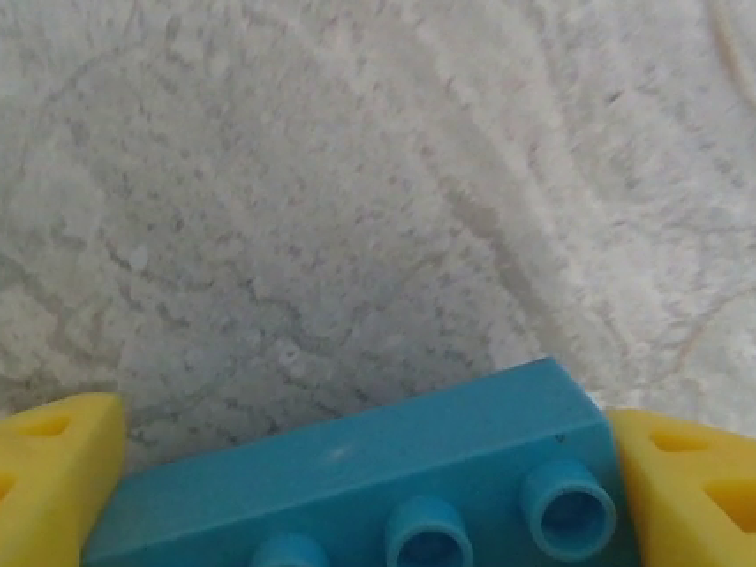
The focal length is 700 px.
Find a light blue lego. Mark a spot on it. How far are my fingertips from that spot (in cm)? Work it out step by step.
Where the fingertips would meet: at (362, 442), depth ≈ 9.3 cm
Light blue lego: at (472, 493), depth ≈ 7.6 cm
Forward = object depth − fingertip depth = 7.6 − 9.3 = -1.7 cm
Right of the fingertips ≈ 1.2 cm
Down from the fingertips ≈ -0.1 cm
Total distance = √(forward² + right² + down²) = √((-1.7)² + 1.2² + (-0.1)²) = 2.1 cm
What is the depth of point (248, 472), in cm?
8.3
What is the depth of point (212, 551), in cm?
7.5
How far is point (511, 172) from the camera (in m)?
0.115
